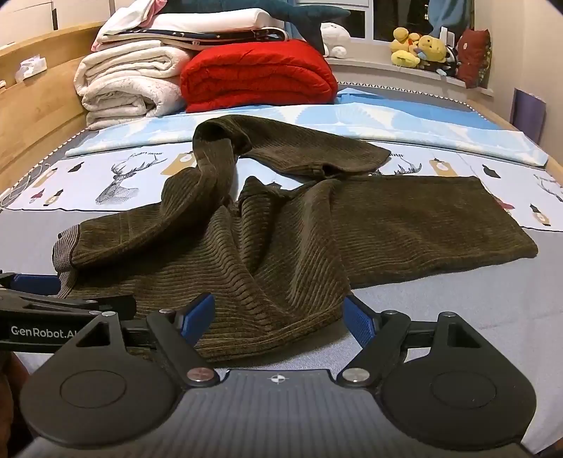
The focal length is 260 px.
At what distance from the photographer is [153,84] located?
80.9cm

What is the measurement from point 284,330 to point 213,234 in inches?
6.38

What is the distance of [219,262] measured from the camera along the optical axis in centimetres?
30.3

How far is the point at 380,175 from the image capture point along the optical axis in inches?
18.15

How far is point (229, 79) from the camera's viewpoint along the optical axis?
2.621 ft

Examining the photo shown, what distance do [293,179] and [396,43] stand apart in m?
1.364

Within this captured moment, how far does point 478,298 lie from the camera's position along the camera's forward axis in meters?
0.264

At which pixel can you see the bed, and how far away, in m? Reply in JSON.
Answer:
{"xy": [492, 299], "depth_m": 0.259}

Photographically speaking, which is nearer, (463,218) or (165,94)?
(463,218)

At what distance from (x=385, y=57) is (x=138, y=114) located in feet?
4.366

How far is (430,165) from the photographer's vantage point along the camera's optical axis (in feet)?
1.714

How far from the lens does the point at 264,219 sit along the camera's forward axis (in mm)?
334

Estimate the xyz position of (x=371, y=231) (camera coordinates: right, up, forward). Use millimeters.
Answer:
(130, 6, 355)

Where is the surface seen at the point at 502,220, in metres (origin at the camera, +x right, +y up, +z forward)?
(0.416, 0.031, 0.357)

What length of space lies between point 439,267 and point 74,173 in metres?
0.955

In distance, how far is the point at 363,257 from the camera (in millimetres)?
321

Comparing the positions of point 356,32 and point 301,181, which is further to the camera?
point 356,32

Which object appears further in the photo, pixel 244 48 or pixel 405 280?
pixel 244 48
